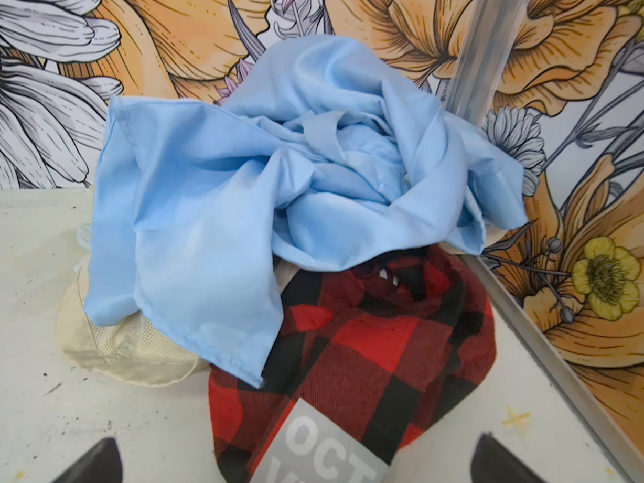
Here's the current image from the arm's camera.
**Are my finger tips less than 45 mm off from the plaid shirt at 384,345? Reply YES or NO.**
NO

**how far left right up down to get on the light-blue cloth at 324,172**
20 mm to the right, then 32 mm up

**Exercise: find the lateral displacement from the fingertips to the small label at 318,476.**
12 mm to the right

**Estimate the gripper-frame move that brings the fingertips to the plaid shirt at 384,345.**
48 mm to the right, then 35 mm down, then 82 mm forward

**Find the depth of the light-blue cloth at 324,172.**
214 mm

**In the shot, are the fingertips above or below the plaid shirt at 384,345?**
below

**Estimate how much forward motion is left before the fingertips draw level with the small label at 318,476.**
40 mm

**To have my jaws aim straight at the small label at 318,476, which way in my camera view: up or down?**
down

